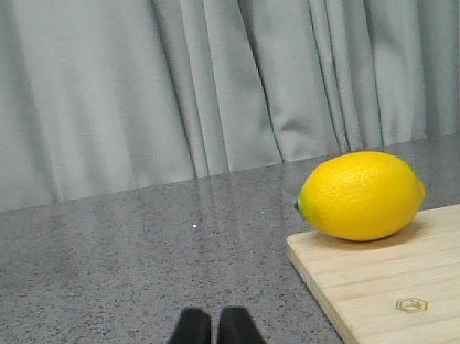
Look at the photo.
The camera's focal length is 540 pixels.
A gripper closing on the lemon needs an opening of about 9.0 cm.
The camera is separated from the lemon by 37.3 cm.
